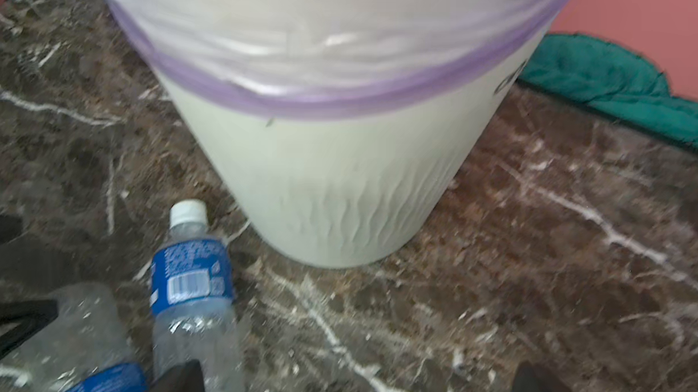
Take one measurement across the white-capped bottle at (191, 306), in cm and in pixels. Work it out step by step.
Actual size ≈ 5.8 cm
Edges: (152, 308), (231, 304)
Size in the image = sqrt((231 - 152)^2 + (308 - 304)^2) = 79 px
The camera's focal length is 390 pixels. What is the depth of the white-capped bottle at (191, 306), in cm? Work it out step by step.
Depth = focal length * actual size / size in the image = 390 * 5.8 / 79 = 28.6 cm
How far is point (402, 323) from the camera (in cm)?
34.7
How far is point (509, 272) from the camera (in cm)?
37.4
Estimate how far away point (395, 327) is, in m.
0.345
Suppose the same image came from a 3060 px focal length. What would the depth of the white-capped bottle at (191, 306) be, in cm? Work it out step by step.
Depth = focal length * actual size / size in the image = 3060 * 5.8 / 79 = 224.7 cm
